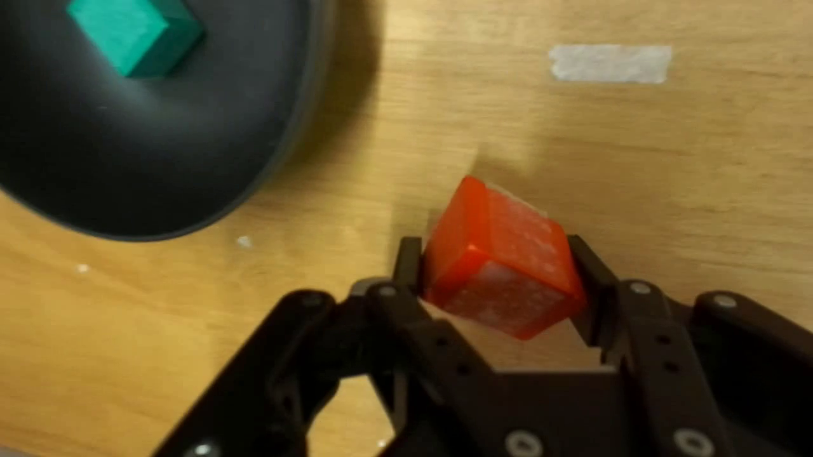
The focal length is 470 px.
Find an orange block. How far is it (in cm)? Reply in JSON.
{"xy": [505, 257], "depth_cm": 13.0}
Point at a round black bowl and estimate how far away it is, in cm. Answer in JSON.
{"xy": [159, 158], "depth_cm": 20.9}
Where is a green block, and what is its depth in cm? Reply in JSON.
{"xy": [131, 35], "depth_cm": 18.1}
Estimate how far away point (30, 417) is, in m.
0.321
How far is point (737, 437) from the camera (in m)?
0.081
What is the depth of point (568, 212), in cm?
19.6
